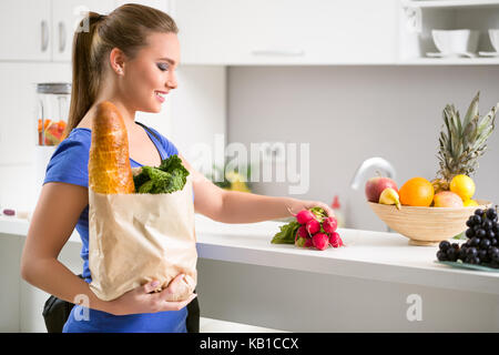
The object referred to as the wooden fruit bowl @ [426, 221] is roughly 1.0ft long.
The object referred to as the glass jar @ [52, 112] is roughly 0.8ft long.
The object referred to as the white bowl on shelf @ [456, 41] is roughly 0.5ft long.
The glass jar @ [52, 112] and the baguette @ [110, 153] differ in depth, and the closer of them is the baguette.
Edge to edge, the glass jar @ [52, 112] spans 0.4ft.
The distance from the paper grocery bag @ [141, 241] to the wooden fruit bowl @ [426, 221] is 2.8ft.
